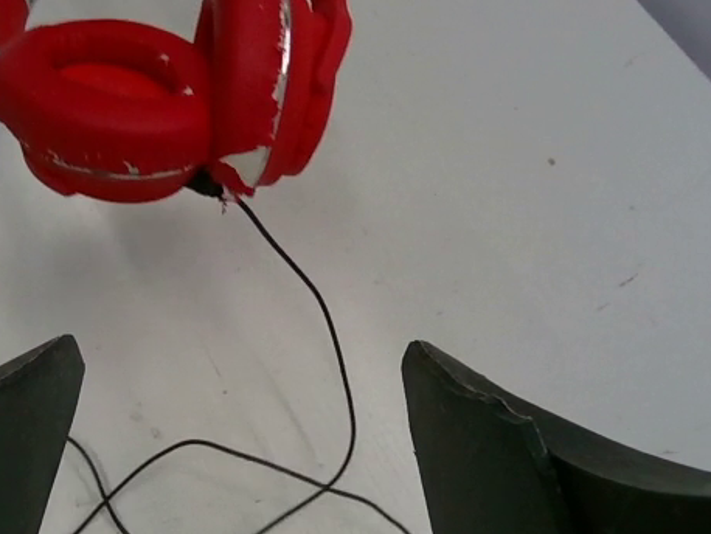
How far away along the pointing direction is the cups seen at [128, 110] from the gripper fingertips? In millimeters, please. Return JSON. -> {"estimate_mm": 103}
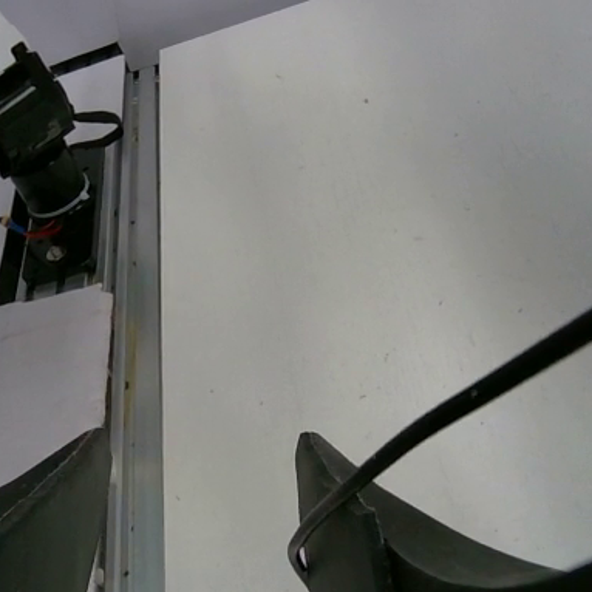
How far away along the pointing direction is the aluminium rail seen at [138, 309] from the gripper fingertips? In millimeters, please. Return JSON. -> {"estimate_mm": 274}
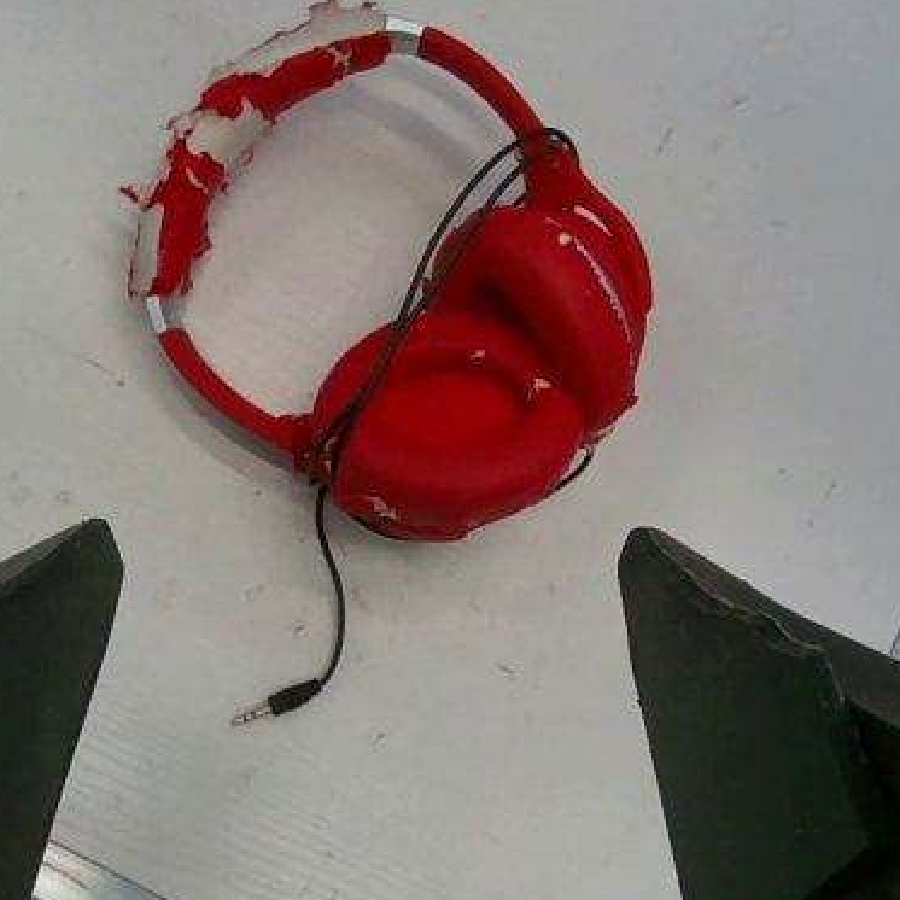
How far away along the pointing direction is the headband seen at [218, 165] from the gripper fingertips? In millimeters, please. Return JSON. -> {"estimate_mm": 216}
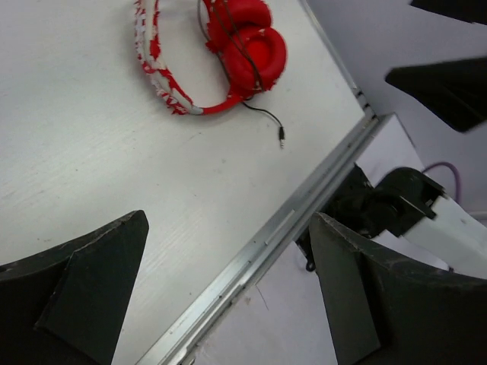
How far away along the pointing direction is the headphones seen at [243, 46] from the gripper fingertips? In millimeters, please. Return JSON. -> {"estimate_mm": 303}
